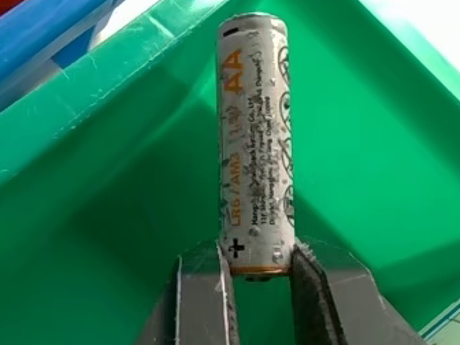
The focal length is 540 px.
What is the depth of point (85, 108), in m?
0.113
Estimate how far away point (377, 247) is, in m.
0.200
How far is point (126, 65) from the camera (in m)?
0.120
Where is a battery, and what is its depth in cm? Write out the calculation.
Location: (256, 201)
Opposite edges: (249, 14), (259, 275)
Size in the image = sqrt((259 - 249)**2 + (275 - 14)**2) = 261 px
True size ~ 5.2 cm
Distance = focal length * true size / size in the image = 540 * 5.2 / 261 = 10.8 cm
